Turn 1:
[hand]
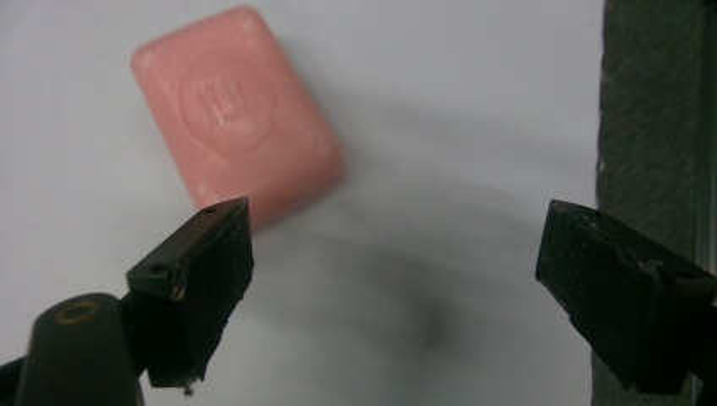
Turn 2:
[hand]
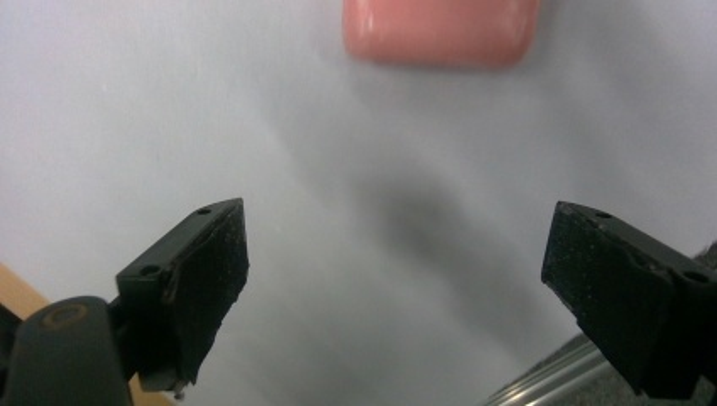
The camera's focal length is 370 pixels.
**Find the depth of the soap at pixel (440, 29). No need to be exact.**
4 in

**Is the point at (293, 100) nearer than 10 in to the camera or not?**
yes

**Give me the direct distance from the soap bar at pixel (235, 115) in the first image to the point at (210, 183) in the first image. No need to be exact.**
1 in

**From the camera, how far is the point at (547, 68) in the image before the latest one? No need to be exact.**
7 in

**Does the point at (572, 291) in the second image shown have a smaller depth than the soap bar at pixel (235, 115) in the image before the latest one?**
yes

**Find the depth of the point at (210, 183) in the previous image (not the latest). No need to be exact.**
5 in

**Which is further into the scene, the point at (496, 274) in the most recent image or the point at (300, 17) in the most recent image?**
the point at (496, 274) in the most recent image

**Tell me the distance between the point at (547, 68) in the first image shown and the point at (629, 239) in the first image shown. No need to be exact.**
5 in

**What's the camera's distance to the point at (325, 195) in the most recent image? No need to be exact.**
6 in

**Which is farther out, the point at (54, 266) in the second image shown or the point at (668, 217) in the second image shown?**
the point at (54, 266) in the second image shown

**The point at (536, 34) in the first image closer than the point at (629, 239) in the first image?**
no

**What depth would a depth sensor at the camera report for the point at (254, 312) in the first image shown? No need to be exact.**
5 in

